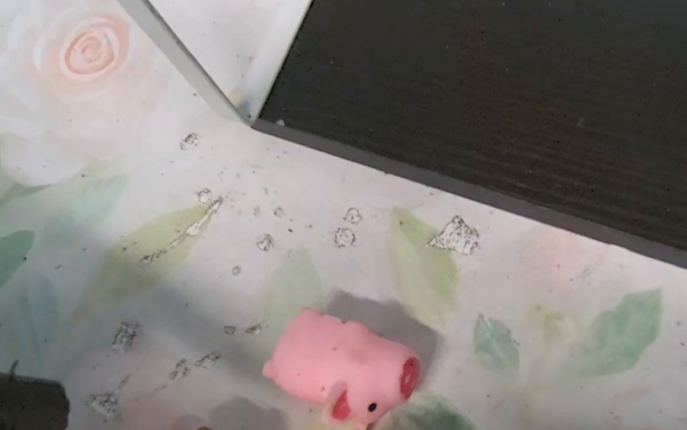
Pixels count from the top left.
the spot at [366, 206] camera distance (cm) ... 21.5
camera depth of the spot at [103, 356] (cm) ... 22.5
distance camera to the spot at [174, 187] (cm) ... 24.4
estimated depth of the spot at [393, 255] (cm) ... 20.5
farther target (the spot at [488, 395], the spot at [236, 341]) ... spot at [236, 341]
the spot at [337, 99] distance to camera (cm) ... 22.4
